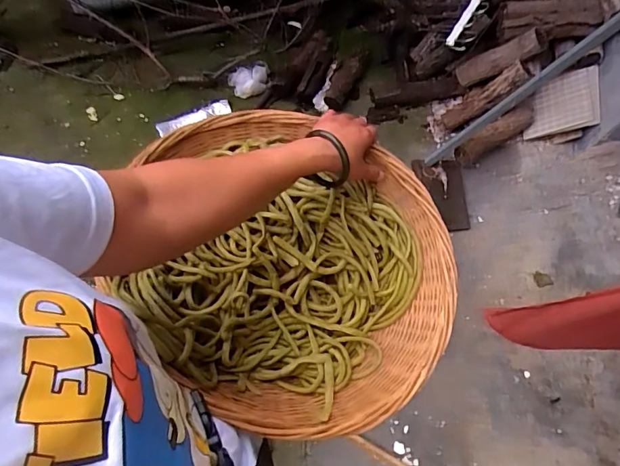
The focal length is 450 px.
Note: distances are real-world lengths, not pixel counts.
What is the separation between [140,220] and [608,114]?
1785 millimetres

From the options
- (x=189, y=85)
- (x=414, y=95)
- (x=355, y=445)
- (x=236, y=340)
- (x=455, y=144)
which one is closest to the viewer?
(x=236, y=340)

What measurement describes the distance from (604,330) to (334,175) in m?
0.80

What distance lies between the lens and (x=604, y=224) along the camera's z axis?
1644mm

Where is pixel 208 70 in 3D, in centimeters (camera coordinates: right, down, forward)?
(-46.0, -73.7, 203.6)

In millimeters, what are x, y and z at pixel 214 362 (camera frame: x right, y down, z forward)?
(-115, 157, 543)

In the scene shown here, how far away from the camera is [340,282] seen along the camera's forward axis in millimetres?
631

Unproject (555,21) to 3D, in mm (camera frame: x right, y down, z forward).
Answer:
(907, -782, 1655)

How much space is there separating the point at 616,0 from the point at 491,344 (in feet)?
4.58

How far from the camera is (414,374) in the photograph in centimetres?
51.3

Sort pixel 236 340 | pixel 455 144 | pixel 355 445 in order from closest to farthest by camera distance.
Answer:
pixel 236 340 → pixel 355 445 → pixel 455 144

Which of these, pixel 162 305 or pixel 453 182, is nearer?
pixel 162 305

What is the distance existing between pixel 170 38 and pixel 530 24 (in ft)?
5.30

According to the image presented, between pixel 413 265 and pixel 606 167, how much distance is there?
1.49 metres

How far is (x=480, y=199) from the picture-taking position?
1.68 meters

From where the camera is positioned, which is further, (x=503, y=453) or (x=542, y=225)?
(x=542, y=225)

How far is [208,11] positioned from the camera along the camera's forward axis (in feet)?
5.75

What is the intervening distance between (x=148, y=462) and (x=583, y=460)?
151.5 cm

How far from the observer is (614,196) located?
168.3cm

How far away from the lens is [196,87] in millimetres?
2024

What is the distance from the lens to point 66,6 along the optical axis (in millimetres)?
2140

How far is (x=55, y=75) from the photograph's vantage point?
202.0 centimetres

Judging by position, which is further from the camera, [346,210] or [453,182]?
[453,182]
